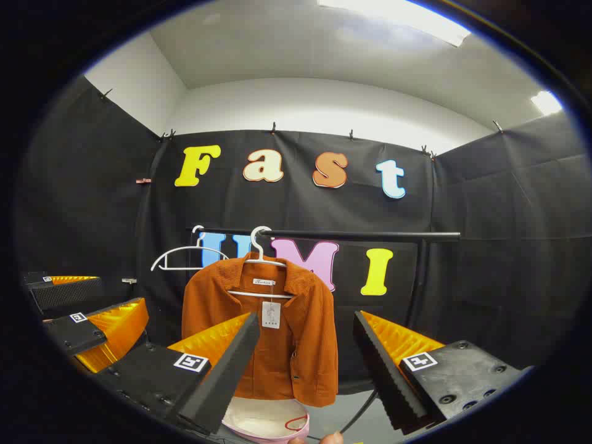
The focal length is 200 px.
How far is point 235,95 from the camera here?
4.933 ft

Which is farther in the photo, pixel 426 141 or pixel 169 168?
pixel 426 141

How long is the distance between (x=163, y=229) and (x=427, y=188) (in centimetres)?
168.4

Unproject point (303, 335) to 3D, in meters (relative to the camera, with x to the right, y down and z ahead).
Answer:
(0.017, 0.348, 0.457)

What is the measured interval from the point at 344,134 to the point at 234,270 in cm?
121.3

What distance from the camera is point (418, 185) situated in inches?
42.40

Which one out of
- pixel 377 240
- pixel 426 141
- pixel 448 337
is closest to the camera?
pixel 377 240

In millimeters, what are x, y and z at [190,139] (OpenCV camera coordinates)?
(-717, -634, 1097)

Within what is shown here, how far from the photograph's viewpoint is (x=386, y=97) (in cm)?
159.1

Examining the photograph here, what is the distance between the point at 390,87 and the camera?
5.413ft

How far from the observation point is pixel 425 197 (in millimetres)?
1056

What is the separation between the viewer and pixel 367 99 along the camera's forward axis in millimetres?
1565

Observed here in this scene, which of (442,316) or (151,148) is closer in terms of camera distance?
(442,316)

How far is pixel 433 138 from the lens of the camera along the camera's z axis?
1.464 m

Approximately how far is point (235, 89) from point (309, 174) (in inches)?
59.12

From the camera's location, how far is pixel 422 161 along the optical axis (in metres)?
1.130

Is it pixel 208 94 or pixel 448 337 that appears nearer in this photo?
pixel 448 337

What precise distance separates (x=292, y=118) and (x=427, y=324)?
198.4 cm

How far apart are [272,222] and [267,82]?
1800 millimetres

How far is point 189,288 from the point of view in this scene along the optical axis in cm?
42.5

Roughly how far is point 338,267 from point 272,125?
109.0 centimetres

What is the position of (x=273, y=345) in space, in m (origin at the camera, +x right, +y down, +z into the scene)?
(-0.072, 0.411, 0.475)

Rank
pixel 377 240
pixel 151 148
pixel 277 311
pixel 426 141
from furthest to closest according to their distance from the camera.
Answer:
1. pixel 426 141
2. pixel 151 148
3. pixel 277 311
4. pixel 377 240
